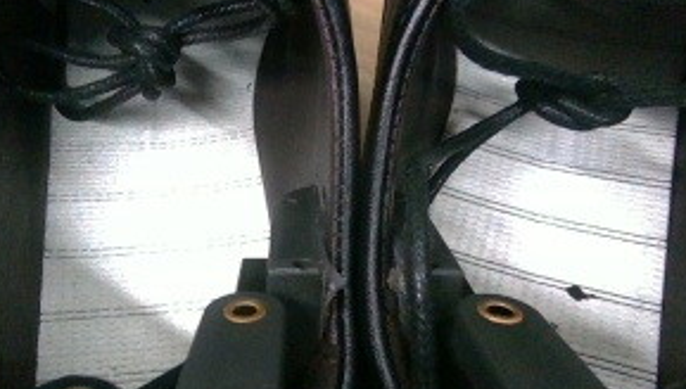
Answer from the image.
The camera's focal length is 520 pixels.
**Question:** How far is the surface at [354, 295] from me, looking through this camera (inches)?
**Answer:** about 3.1 in

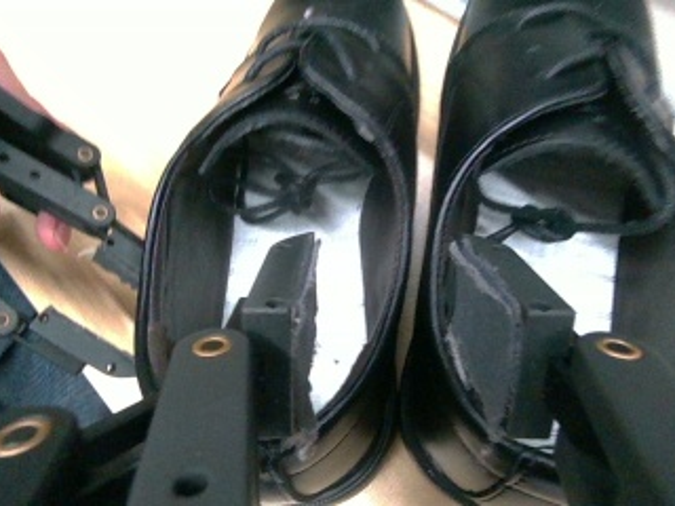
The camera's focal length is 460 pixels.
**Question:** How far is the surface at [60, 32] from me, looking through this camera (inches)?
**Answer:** about 12.0 in

